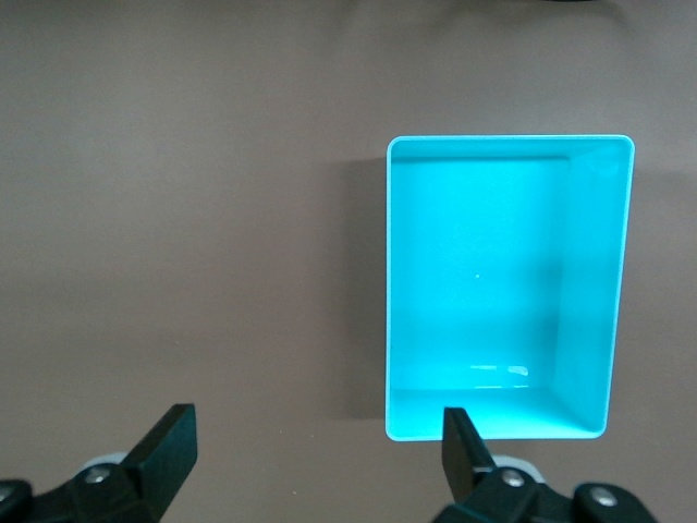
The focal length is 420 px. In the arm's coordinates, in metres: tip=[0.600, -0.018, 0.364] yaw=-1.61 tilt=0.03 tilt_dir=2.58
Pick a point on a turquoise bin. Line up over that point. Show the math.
Turquoise bin: at (506, 226)
Going straight down, the gripper lands at: (343, 270)
Gap right in the image ≈ 0.201 m
Gap up in the image ≈ 0.054 m
Image right, in the arm's axes = (cos(yaw), sin(yaw)) = (cos(-1.61), sin(-1.61)) = (-0.039, -0.999)
Image up, in the arm's axes = (-sin(yaw), cos(yaw)) = (0.999, -0.039)
Move = gap right · image right + gap up · image up = 0.201 · (-0.039, -0.999) + 0.054 · (0.999, -0.039) = (0.046, -0.203) m
New position = tip + move = (0.600, -0.018) + (0.046, -0.203) = (0.646, -0.221) m
Distance to move = √(0.046² + (-0.203)²) = 0.208 m
Lined up before the move (within 0.02 m)? 0.208 ≥ 0.02, so no
